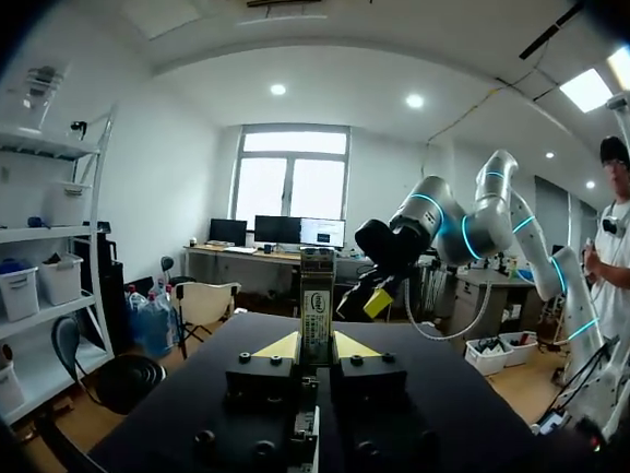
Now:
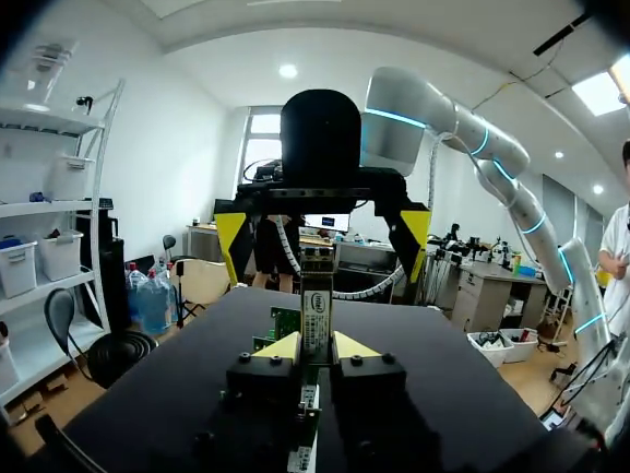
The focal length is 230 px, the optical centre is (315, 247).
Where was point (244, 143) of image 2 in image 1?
[237, 163]
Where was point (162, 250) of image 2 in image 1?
[160, 272]
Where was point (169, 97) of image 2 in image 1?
[162, 119]
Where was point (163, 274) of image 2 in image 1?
[162, 296]
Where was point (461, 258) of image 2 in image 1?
[456, 267]
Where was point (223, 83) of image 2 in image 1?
[214, 103]
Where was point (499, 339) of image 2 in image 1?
[498, 344]
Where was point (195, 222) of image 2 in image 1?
[192, 242]
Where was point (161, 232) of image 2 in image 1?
[158, 253]
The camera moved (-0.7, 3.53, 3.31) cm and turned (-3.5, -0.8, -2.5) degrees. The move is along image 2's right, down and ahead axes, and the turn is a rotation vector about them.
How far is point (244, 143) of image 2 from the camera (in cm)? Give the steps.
Match in image 1: (237, 163)
Lens distortion: too large to triangulate
Depth ~ 316.2 cm
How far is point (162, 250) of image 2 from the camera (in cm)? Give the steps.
Match in image 1: (160, 272)
Lens distortion: too large to triangulate
Depth ~ 222.2 cm
